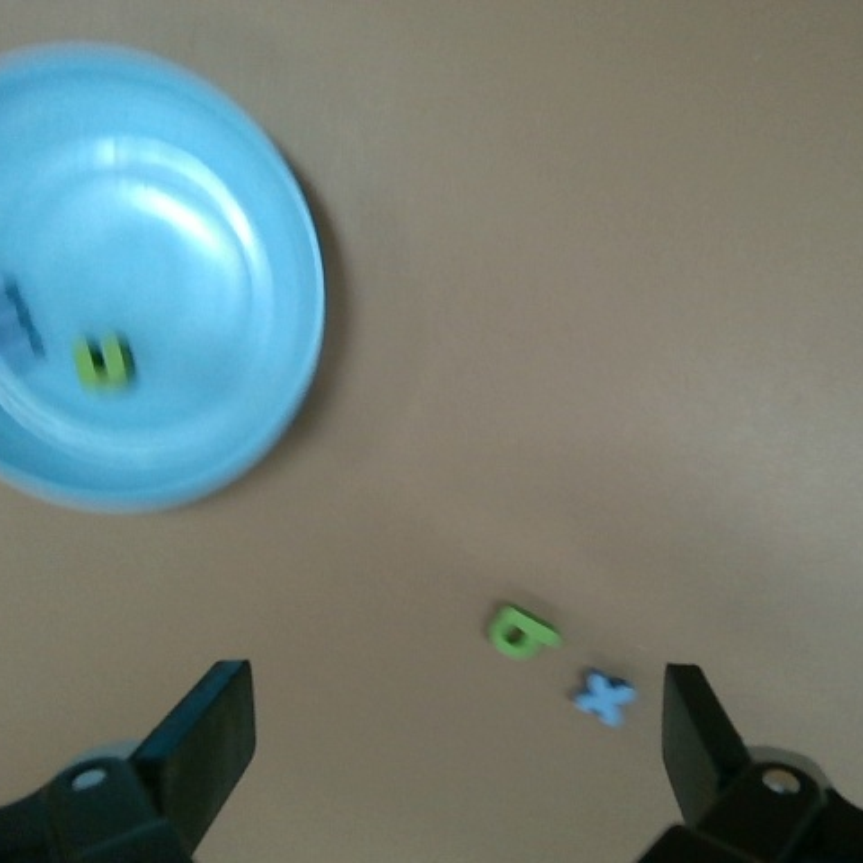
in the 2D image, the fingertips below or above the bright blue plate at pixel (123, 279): below
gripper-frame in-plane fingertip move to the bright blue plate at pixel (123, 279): left by 6.7 in, up by 4.9 in
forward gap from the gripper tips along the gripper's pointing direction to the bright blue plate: 7.0 in
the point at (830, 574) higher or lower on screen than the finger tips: higher
